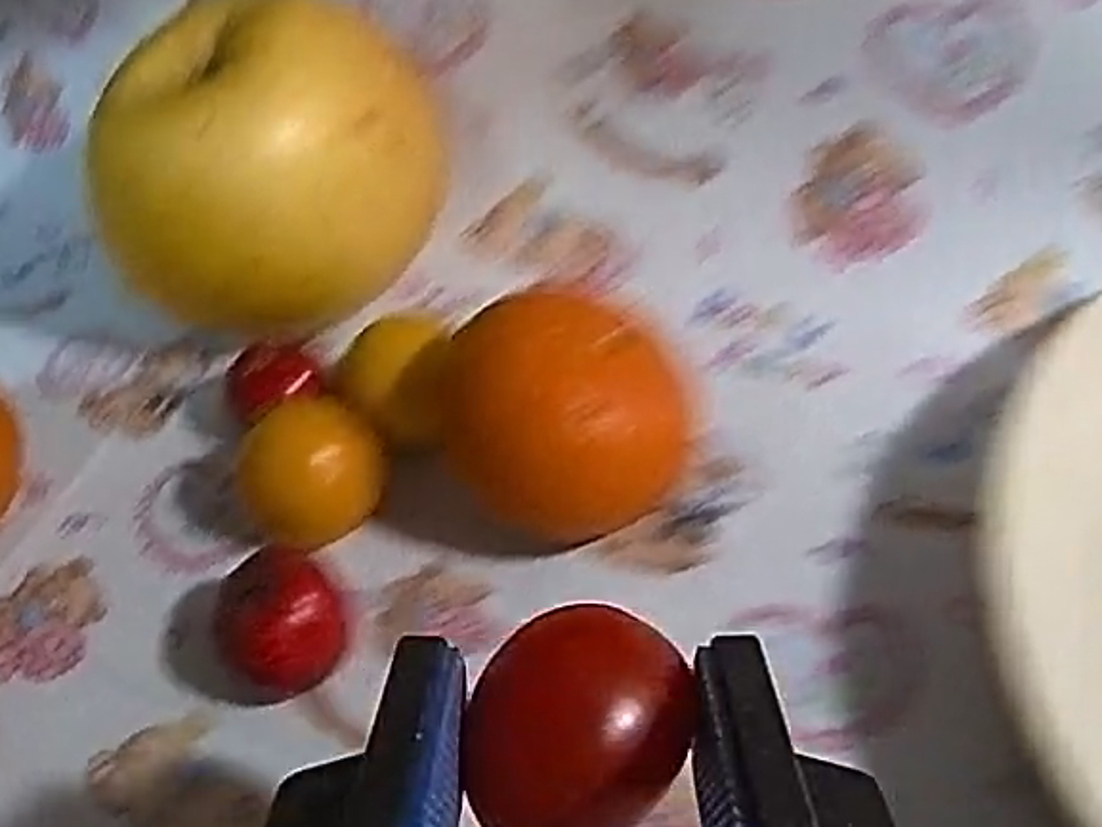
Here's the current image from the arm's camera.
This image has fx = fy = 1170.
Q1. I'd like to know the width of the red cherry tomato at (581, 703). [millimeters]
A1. about 27 millimeters

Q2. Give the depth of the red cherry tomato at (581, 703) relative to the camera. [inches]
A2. about 4.5 inches

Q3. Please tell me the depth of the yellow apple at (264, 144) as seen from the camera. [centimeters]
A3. about 23.8 centimeters

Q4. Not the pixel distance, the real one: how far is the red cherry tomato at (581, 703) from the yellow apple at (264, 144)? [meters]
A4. about 0.162 meters

